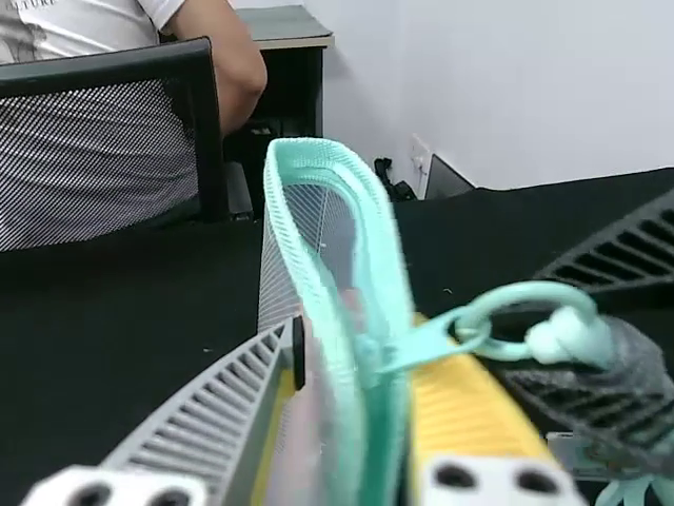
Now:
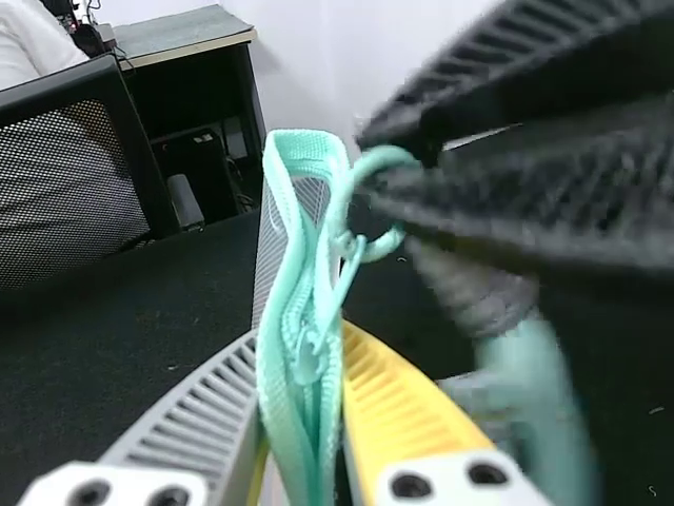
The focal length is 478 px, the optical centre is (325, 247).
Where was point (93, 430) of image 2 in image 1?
[124, 391]
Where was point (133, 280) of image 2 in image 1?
[184, 257]
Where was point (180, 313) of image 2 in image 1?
[223, 299]
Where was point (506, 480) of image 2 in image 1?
on the gripper
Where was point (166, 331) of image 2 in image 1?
[207, 313]
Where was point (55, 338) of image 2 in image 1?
[103, 296]
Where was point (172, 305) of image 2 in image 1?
[216, 289]
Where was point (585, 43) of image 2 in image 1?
moved
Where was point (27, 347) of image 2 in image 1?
[76, 298]
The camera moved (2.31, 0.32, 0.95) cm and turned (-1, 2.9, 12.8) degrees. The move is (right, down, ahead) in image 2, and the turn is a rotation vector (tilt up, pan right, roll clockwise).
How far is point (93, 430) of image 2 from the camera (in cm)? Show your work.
Match in image 1: (124, 391)
Lens distortion: small
Without the rotation = (124, 391) rotated by (1, -2.9, -12.8) degrees = (133, 429)
Shift in x = 133 - 93 = 40 px
Pixels from centre = 133 - 325 = -192 px
Depth = (focal length * move right - pixels from centre * move ahead) / shift = (478 * 2.31 - (-192) * 0.95) / 40 = (1104.18 - (-182.4)) / 40 = 1286.58 / 40 = 32.2 cm
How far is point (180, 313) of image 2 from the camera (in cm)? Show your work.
Match in image 1: (223, 299)
Lens distortion: small
Without the rotation = (223, 299) rotated by (1, -2.9, -12.8) degrees = (211, 315)
Shift in x = 211 - 180 = 31 px
Pixels from centre = 211 - 325 = -114 px
Depth = (focal length * move right - pixels from centre * move ahead) / shift = (478 * 2.31 - (-114) * 0.95) / 31 = (1104.18 - (-108.3)) / 31 = 1212.48 / 31 = 39.1 cm
